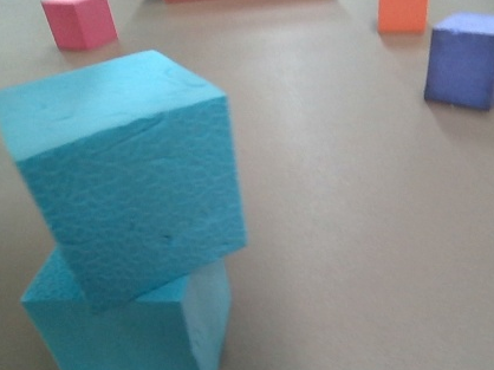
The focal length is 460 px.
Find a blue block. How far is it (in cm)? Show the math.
Position in the image: (474, 47)
Opposite edges: (464, 106), (480, 14)
Span in pixels = sqrt((480 - 464)^2 + (106 - 14)^2) = 93 px
Physical span ≈ 7.8 cm
Depth = focal length * physical span / span in pixels = 460 * 7.8 / 93 = 38.6 cm
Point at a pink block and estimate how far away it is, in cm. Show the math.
Position in the image: (80, 18)
Opposite edges: (51, 28), (110, 11)
Span in pixels = sqrt((110 - 51)^2 + (28 - 11)^2) = 61 px
Physical span ≈ 8.2 cm
Depth = focal length * physical span / span in pixels = 460 * 8.2 / 61 = 61.8 cm
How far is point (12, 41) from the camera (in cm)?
67.8
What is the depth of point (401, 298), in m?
0.23
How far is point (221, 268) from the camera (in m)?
0.21
